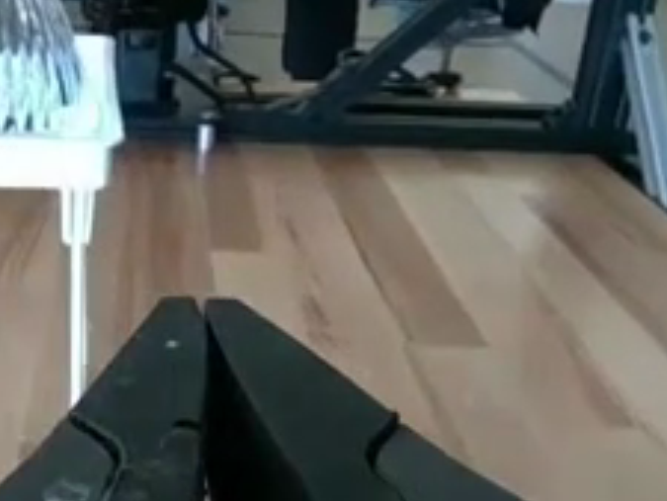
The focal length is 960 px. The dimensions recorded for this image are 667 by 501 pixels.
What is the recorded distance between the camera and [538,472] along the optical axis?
0.418m

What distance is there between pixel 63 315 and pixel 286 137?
33.1 centimetres

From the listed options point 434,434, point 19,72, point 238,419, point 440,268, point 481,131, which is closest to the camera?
point 238,419

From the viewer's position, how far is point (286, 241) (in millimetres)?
598

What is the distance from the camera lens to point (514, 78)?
38.26 inches

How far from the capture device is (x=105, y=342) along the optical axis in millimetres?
463

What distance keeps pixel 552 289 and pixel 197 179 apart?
0.247m

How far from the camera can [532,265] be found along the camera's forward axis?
1.994ft

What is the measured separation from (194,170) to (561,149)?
30.3cm

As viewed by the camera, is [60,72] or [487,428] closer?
[60,72]

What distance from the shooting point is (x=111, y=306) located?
49.5 centimetres

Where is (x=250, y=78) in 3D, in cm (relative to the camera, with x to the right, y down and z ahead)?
(-7.2, -14.8, 82.8)

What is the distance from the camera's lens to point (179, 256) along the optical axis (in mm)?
562

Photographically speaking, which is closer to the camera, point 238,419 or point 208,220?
point 238,419

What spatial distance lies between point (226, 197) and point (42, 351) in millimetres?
234

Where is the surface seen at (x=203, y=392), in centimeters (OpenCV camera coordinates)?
(-1.1, 1.2, 8.2)

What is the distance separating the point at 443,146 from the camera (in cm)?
79.9

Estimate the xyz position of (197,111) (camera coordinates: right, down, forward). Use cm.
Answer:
(-10.8, -11.1, 75.6)

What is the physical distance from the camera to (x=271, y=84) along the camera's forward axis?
860mm

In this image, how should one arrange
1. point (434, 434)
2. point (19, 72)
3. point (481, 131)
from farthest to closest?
1. point (481, 131)
2. point (434, 434)
3. point (19, 72)

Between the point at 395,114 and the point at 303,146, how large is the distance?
0.103 meters

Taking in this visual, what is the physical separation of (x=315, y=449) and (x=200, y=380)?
0.050ft
